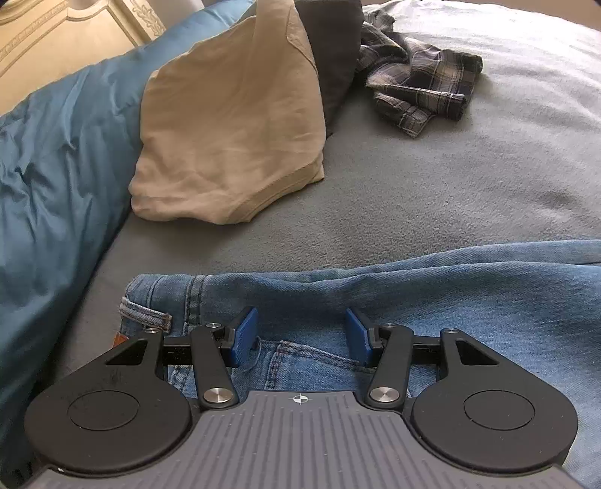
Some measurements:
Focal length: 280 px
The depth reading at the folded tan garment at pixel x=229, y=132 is 25.7 cm.
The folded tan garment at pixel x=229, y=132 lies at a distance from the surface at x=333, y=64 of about 12.7 cm.
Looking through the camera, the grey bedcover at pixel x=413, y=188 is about 18.4 cm away.
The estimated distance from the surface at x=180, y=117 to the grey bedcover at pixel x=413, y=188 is 27.7 cm.
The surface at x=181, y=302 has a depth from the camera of 16.6 cm.
